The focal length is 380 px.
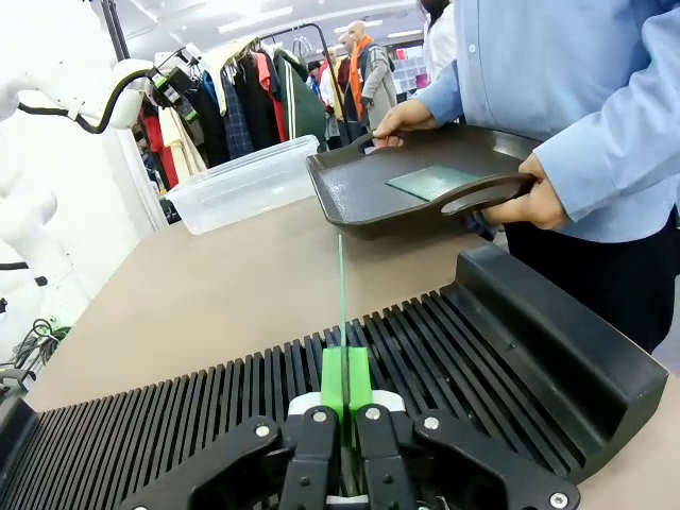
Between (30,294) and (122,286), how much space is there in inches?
46.87

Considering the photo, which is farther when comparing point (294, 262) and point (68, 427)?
point (294, 262)

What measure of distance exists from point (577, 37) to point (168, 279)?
2.087ft

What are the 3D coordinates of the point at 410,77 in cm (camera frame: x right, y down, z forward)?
(149.6, -399.3, 743.1)

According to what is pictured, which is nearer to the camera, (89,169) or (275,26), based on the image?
(89,169)

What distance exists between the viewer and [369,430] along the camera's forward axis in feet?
0.324

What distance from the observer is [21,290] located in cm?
126.3

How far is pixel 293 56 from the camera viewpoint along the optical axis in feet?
5.742

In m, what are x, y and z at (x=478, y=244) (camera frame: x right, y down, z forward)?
(0.144, -0.020, 0.382)

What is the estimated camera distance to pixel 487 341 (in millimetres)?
224

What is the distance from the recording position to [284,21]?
5084mm

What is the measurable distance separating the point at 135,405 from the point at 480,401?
0.251 meters

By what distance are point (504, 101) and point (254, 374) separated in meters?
0.427

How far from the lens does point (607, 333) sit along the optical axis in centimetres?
16.1

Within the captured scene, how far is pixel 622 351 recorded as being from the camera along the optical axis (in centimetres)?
14.7

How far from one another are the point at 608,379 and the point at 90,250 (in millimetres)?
2178

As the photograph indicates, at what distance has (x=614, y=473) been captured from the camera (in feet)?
0.430

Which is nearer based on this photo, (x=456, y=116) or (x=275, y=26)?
(x=456, y=116)

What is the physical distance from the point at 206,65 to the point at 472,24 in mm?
1711

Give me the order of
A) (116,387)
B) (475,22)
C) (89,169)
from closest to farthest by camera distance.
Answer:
(116,387) < (475,22) < (89,169)

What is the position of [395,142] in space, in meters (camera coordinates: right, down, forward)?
(0.098, -0.215, 0.653)

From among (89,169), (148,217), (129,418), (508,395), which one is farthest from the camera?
(148,217)

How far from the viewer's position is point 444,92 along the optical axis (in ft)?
1.897
